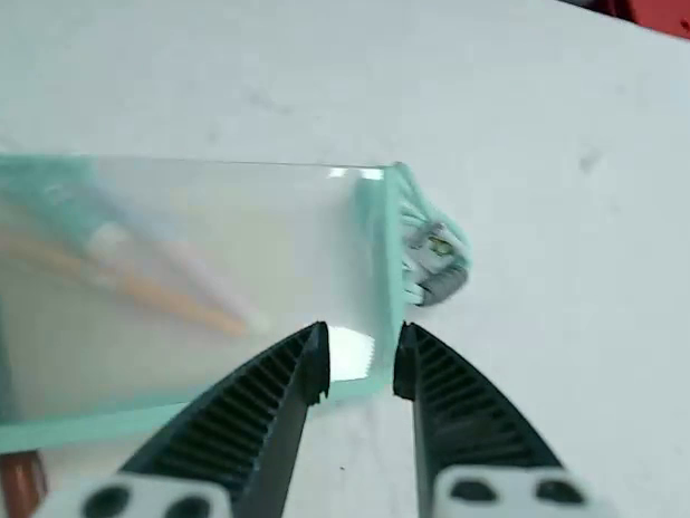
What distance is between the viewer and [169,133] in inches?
11.66

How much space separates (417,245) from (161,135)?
0.541ft

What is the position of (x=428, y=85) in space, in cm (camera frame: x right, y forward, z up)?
(6.0, 36.3, 12.6)

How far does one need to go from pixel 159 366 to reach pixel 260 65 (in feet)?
0.649

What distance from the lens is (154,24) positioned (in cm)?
31.6

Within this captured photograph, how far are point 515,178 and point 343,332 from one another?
0.174 meters

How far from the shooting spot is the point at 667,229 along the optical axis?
38.4 centimetres

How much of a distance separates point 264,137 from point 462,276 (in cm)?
15.0

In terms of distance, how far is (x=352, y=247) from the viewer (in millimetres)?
306

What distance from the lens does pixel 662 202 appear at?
392mm

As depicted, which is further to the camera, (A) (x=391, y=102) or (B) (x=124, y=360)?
(A) (x=391, y=102)

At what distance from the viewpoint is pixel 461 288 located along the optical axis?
1.039 ft

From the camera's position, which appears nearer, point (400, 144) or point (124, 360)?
point (124, 360)

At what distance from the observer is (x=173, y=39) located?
31.6cm

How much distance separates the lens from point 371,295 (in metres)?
0.300

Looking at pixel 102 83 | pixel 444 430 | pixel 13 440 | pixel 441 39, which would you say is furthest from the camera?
pixel 441 39

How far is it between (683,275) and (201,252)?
34.8cm

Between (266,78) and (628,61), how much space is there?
321mm

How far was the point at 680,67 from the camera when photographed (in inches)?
17.77

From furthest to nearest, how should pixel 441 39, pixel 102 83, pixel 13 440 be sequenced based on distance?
1. pixel 441 39
2. pixel 102 83
3. pixel 13 440

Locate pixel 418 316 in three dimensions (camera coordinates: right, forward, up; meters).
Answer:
(0.044, 0.304, -0.035)

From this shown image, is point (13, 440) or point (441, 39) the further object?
point (441, 39)

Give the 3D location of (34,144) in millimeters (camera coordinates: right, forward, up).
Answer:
(-165, 272, 61)
